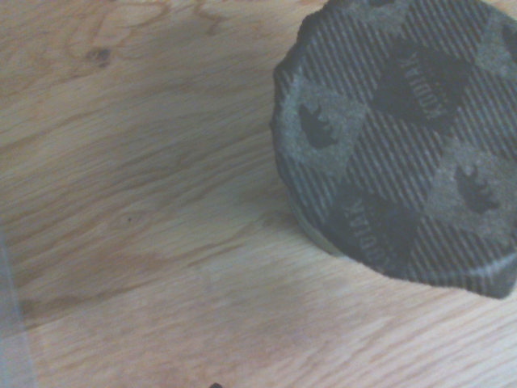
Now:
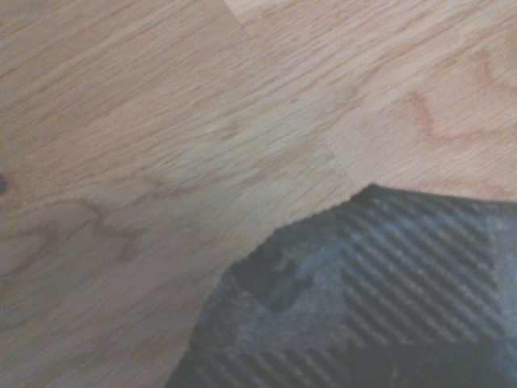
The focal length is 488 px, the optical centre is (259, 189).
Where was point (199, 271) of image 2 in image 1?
[259, 53]
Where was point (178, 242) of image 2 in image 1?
[249, 31]
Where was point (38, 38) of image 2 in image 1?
out of view
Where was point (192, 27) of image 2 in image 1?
out of view
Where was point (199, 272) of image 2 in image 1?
[259, 55]
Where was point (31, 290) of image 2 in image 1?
[147, 41]
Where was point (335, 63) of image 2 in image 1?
out of view
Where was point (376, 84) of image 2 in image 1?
out of view
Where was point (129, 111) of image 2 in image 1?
out of view
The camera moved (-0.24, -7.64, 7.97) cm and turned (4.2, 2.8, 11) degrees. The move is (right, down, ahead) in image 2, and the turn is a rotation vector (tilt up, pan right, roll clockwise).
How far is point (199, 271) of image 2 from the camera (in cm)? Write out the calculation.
Match in image 1: (259, 53)
Lens distortion: small
Corrected for the turn = (259, 53) rotated by (-4.2, -2.8, -11) degrees = (213, 95)
Parallax in y = 95 − 271 = -176 px
Pixels from centre = 95 − 189 = -94 px
Depth = (focal length × move down − pixels from centre × move ahead) ÷ parallax = (488 × (-7.64) − (-94) × 7.97) ÷ (-176) = (-3728.32 − (-749.18)) ÷ (-176) = -2979.14 ÷ (-176) = 16.9 cm
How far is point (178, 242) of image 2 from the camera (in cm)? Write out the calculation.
Match in image 1: (249, 31)
Lens distortion: small
Corrected for the turn = (249, 31) rotated by (-4.2, -2.8, -11) degrees = (200, 76)
Parallax in y = 76 − 242 = -166 px
Pixels from centre = 76 − 189 = -113 px
Depth = (focal length × move down − pixels from centre × move ahead) ÷ parallax = (488 × (-7.64) − (-113) × 7.97) ÷ (-166) = (-3728.32 − (-900.61)) ÷ (-166) = -2827.71 ÷ (-166) = 17.0 cm
